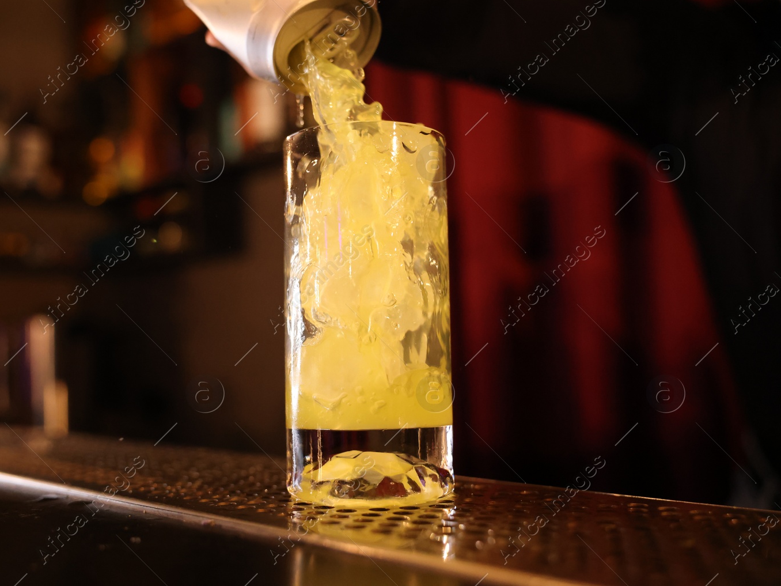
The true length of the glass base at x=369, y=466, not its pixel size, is 6 cm.
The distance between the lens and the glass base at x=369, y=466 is 42 cm.
